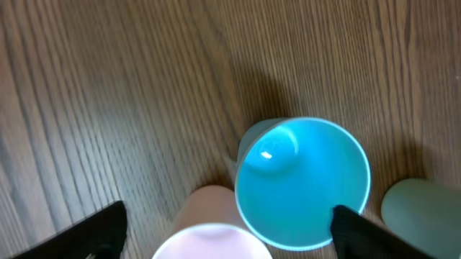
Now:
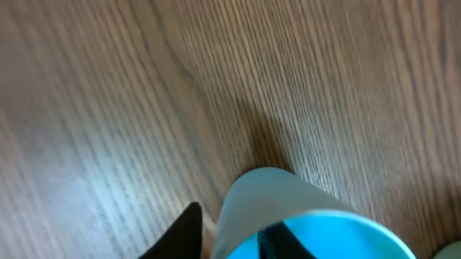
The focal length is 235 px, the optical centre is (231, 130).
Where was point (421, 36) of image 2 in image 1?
[393, 20]
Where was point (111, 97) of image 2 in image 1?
[159, 45]
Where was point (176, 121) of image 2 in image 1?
[206, 68]
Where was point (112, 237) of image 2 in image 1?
[149, 154]
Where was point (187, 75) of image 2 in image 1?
[218, 33]
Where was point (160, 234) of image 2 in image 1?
[186, 155]
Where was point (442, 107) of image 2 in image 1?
[404, 76]
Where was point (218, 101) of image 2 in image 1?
[239, 55]
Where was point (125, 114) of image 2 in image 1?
[169, 59]
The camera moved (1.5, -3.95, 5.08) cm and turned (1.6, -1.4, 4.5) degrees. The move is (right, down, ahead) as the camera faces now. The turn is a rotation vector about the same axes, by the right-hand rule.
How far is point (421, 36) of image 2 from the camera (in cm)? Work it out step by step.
Same point in image 1: (393, 20)
Lens distortion: small
Corrected for the turn = (393, 20) rotated by (-1.6, 1.4, -4.5) degrees = (390, 14)
Parallax in x = 390 - 421 = -31 px
Pixels from centre = 390 - 231 = 159 px
Depth = (focal length · move right - pixels from centre · move ahead) / parallax = (235 · 1.5 - 159 · 5.08) / (-31) = (352.5 - 807.72) / (-31) = -455.22 / (-31) = 14.7 cm
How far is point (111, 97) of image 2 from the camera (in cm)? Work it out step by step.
Same point in image 1: (159, 45)
Lens distortion: small
Corrected for the turn = (159, 45) rotated by (-1.6, 1.4, -4.5) degrees = (160, 59)
Parallax in x = 160 - 111 = 49 px
Pixels from centre = 160 - 231 = -71 px
Depth = (focal length · move right - pixels from centre · move ahead) / parallax = (235 · 1.5 - (-71) · 5.08) / 49 = (352.5 - (-360.68)) / 49 = 713.18 / 49 = 14.6 cm
